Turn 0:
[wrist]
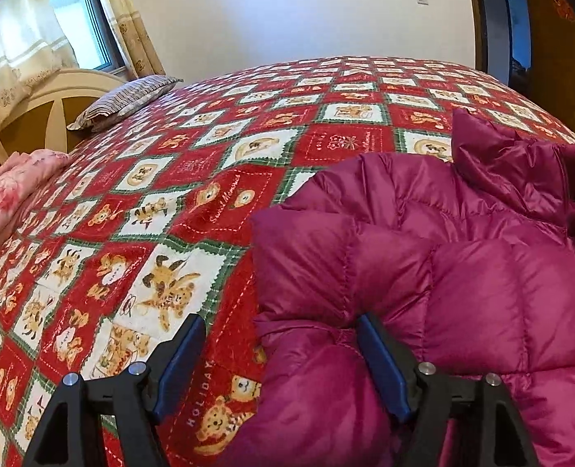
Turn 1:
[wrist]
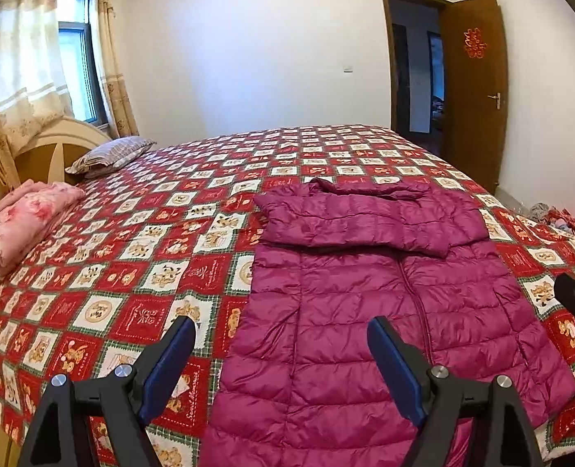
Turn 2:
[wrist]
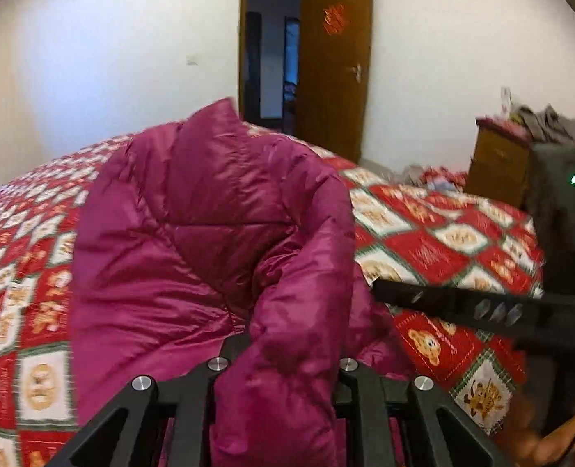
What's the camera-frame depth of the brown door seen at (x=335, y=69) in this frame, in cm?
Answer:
About 209.8 cm.
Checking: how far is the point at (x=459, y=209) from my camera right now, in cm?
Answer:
About 43.7 cm.
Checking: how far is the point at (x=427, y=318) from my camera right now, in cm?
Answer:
About 21.9 cm.
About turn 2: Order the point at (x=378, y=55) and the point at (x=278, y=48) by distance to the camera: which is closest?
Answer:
The point at (x=378, y=55).
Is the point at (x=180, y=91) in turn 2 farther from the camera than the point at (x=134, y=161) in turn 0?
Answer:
Yes.
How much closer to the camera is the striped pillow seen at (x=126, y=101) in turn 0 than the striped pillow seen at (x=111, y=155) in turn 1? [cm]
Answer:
27.2 cm.
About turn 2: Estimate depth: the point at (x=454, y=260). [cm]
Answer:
About 29.5 cm.
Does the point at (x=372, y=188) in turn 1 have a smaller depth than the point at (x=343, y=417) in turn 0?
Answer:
No.
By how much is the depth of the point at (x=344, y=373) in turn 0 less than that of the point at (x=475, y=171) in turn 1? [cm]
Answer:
199.5 cm.
